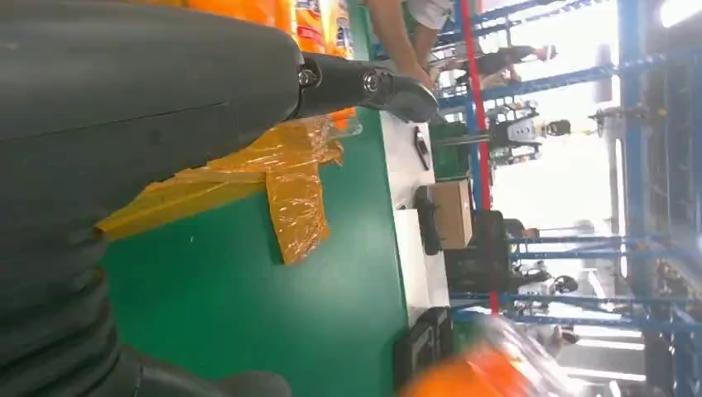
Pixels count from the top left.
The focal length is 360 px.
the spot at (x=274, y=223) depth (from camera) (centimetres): 41
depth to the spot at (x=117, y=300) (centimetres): 25
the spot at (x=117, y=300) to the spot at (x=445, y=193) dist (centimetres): 97
